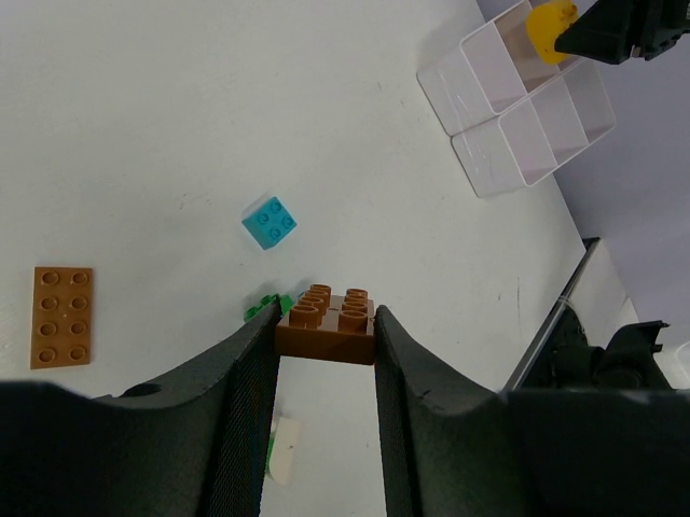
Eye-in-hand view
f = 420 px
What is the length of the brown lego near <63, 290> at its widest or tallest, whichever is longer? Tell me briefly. It's about 2.4 in long.
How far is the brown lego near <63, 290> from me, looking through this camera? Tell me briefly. Close to 10.5 in.
